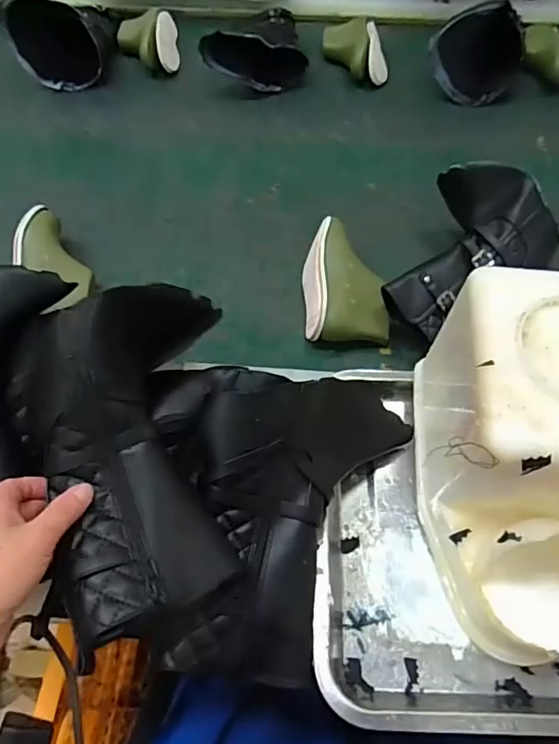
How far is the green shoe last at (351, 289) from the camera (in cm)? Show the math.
Edges: (331, 216), (340, 342)
True size ~ 15.1 cm
Size in pixels = sqrt((340 - 331)**2 + (342 - 216)**2) = 126 px
Focal length ~ 530 px
Depth = focal length * true size / size in pixels = 530 * 15.1 / 126 = 63.5 cm
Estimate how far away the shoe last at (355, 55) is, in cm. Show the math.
Edges: (359, 17), (359, 81)
True size ~ 11.5 cm
Size in pixels = 81 - 17 = 64 px
Depth = focal length * true size / size in pixels = 530 * 11.5 / 64 = 95.2 cm
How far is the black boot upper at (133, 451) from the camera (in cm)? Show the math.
Edges: (123, 288), (151, 627)
True size ~ 24.5 cm
Size in pixels = sqrt((151 - 123)**2 + (627 - 288)**2) = 340 px
Depth = focal length * true size / size in pixels = 530 * 24.5 / 340 = 38.2 cm
